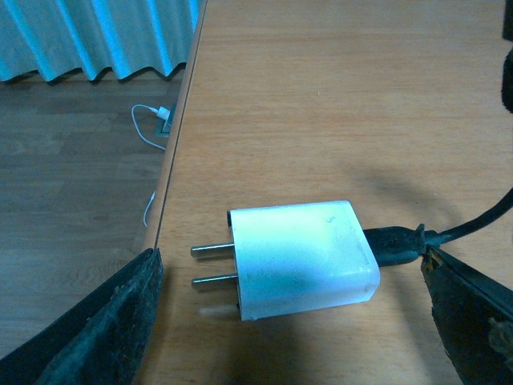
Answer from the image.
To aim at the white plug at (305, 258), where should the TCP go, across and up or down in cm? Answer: Right: 0.6 centimeters, down: 0.5 centimeters.
